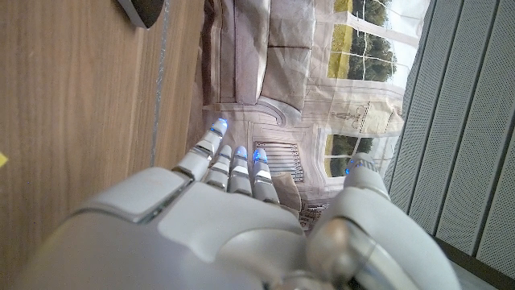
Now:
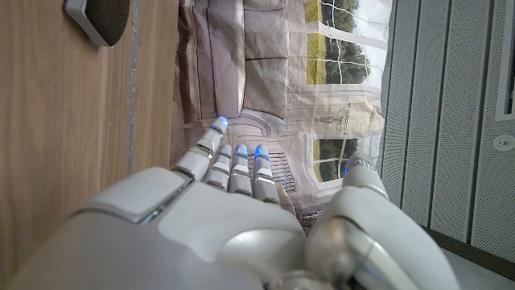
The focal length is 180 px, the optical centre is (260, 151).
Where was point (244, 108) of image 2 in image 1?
[261, 95]
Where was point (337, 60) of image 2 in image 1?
[362, 54]
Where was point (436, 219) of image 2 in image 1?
[444, 226]
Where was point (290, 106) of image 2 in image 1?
[308, 98]
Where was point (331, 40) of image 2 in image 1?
[358, 33]
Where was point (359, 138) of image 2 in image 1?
[374, 137]
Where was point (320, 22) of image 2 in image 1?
[349, 12]
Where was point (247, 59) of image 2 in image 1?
[269, 46]
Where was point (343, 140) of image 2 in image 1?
[357, 138]
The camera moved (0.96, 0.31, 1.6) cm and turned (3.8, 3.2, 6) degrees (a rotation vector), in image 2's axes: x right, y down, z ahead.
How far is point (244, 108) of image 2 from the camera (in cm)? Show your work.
Match in image 1: (261, 95)
Lens distortion: small
Without the rotation = (261, 95) rotated by (-3.8, -3.2, -6) degrees = (246, 108)
Shift in x = 246 - 244 = 2 px, too small to triangulate
Estimated depth ~ 62.7 cm
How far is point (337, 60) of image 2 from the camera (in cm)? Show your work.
Match in image 1: (362, 54)
Lens distortion: small, but non-square pixels can throw off triangulation
Estimated depth ~ 62.8 cm
